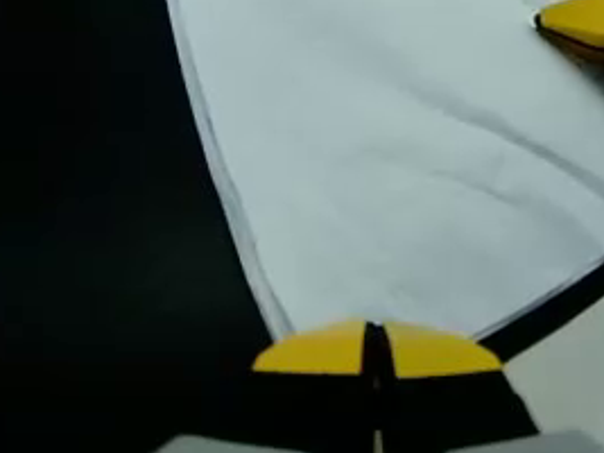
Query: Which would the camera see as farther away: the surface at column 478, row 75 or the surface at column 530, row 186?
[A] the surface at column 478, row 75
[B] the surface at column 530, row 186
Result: A
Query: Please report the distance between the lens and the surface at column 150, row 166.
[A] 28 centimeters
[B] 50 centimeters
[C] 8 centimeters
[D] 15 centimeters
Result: D
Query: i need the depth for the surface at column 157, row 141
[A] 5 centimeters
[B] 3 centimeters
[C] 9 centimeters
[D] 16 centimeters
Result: D
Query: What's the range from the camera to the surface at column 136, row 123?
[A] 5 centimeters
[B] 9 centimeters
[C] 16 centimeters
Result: C
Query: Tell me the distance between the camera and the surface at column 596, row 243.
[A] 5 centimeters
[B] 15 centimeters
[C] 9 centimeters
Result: B
